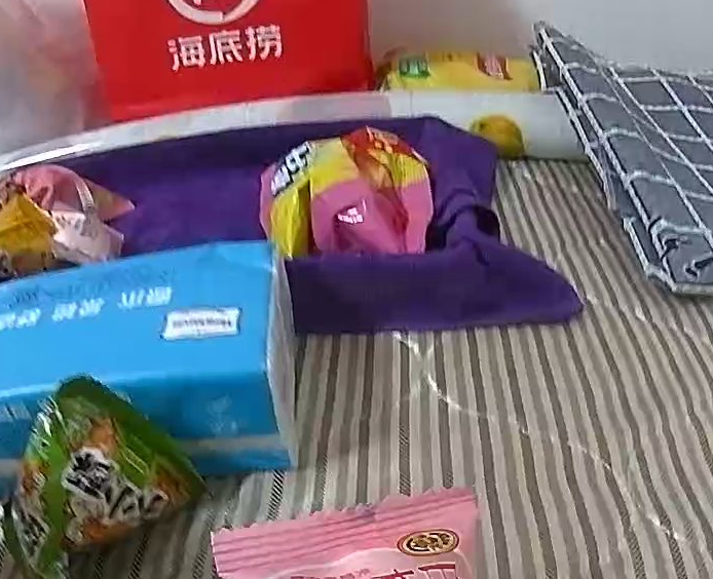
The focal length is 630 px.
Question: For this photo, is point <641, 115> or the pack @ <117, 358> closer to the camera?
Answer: The pack @ <117, 358>.

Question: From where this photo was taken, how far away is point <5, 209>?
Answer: 35.4 cm.

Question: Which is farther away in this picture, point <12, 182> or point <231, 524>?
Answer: Point <12, 182>.

